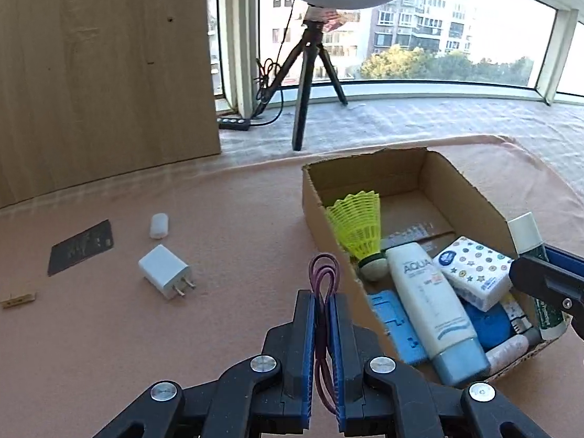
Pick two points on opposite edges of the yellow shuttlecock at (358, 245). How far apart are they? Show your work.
Real span ≈ 8.8 cm
Endpoints: (351, 194), (362, 275)
Span in pixels = √((362 − 351)² + (275 − 194)²) = 82 px
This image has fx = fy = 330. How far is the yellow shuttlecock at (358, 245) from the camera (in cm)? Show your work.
Distance from the camera = focal length × real span ÷ span in pixels = 330 × 8.8 ÷ 82 = 35.4 cm
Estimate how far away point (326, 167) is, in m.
0.381
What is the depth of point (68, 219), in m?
0.385
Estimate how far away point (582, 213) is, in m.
0.447
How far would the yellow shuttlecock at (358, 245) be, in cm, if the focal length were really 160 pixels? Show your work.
Distance from the camera = focal length × real span ÷ span in pixels = 160 × 8.8 ÷ 82 = 17.2 cm
